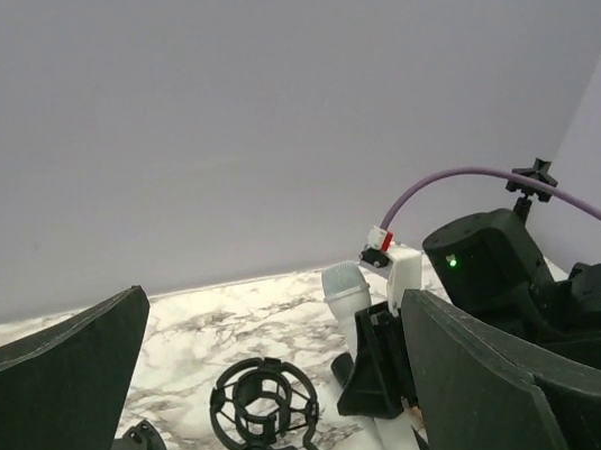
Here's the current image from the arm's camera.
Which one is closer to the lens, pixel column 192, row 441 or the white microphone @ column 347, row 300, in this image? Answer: white microphone @ column 347, row 300
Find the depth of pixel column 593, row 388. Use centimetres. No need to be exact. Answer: 7
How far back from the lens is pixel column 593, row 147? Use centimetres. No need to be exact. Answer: 85
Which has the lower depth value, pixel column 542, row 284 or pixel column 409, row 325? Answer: pixel column 409, row 325
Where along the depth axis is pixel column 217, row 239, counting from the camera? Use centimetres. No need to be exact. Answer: 75
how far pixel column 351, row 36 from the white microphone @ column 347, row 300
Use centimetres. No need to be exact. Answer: 40
